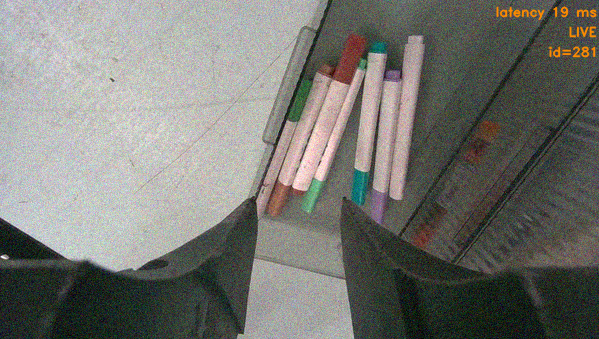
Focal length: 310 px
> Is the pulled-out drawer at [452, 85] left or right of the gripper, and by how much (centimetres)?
right by 11.6 cm
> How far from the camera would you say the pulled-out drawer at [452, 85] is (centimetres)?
23.0 cm
